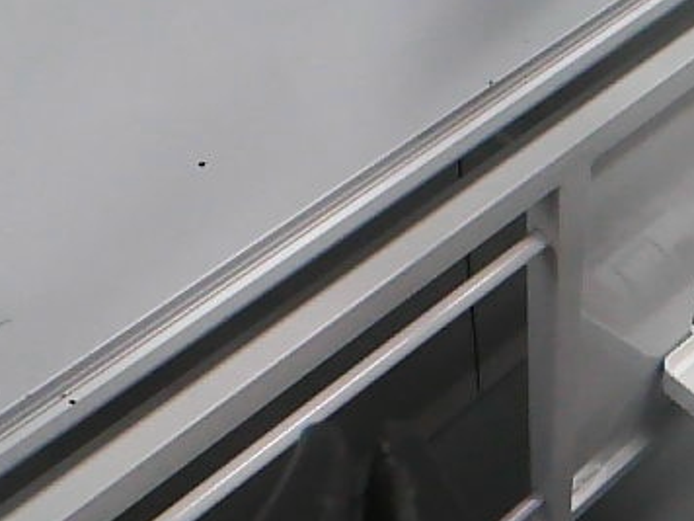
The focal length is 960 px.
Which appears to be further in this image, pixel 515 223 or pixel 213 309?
pixel 515 223

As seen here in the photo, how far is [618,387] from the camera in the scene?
621mm

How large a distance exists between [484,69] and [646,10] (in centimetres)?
8.3

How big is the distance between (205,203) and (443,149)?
0.094 m

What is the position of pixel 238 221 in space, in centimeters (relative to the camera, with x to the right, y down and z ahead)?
(-3.3, -1.2, 29.3)

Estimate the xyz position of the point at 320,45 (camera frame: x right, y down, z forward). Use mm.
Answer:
(-8, -61, 271)

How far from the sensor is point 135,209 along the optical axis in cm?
26.4

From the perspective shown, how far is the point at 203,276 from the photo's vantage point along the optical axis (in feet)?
0.976

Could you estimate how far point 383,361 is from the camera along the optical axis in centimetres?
40.1

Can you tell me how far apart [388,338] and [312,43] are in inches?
6.60

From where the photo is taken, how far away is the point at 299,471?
0.322ft

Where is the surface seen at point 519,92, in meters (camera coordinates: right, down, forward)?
(0.062, -0.060, 0.342)

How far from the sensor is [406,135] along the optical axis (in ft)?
1.050

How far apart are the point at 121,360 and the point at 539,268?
220 millimetres

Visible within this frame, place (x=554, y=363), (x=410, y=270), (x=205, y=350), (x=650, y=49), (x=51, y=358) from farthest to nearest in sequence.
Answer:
(x=554, y=363), (x=650, y=49), (x=410, y=270), (x=205, y=350), (x=51, y=358)

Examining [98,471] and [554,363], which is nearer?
[98,471]

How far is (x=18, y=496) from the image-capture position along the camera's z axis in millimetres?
315

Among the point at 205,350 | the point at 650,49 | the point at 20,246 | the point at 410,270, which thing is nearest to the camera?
the point at 20,246

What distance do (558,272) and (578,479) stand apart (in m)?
0.274

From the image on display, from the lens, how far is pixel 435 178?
344 millimetres

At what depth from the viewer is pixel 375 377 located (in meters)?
0.405

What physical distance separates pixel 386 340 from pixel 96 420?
0.444ft

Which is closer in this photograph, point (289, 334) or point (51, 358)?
point (51, 358)
